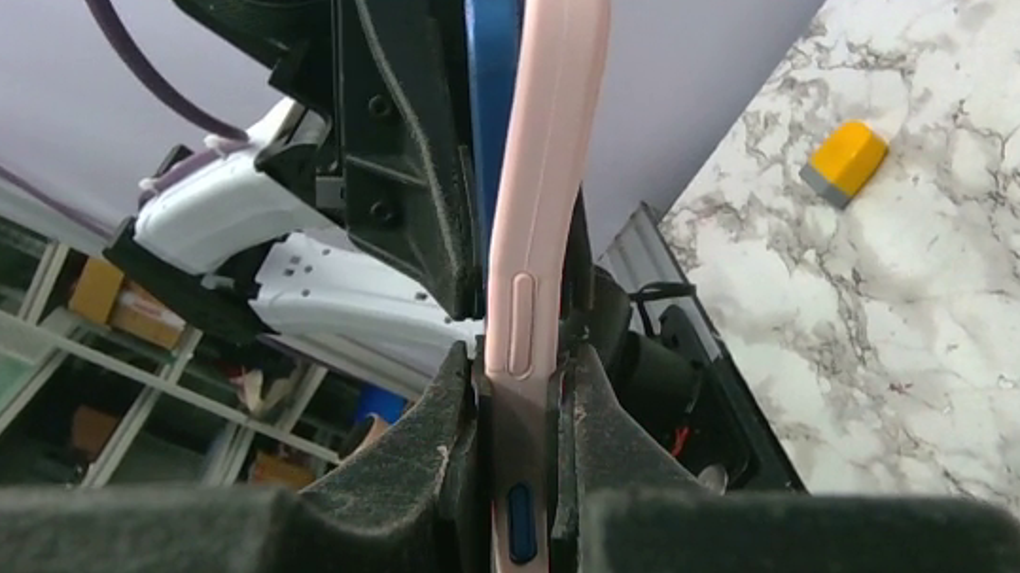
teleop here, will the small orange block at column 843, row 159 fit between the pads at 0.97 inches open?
no
